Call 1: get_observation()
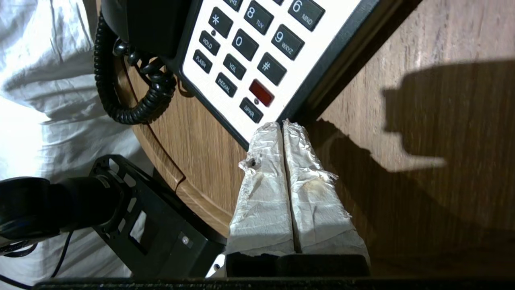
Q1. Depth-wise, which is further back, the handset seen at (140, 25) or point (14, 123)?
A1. Point (14, 123) is the more distant one.

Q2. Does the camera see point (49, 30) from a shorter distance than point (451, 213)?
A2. No.

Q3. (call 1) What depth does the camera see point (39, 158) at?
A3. Maybe 468 millimetres.

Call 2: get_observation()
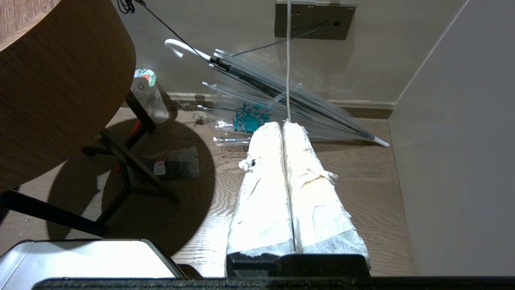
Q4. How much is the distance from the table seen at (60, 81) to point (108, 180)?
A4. That's roughly 608 millimetres.

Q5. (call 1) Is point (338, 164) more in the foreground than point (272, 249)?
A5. No.

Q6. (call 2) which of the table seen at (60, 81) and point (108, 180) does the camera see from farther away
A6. Point (108, 180) is further away.

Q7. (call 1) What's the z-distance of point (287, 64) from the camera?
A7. Point (287, 64) sits about 125 millimetres away.

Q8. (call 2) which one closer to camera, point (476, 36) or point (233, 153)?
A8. Point (476, 36) is nearer.

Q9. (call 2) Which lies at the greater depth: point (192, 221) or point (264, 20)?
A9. Point (192, 221) is deeper.

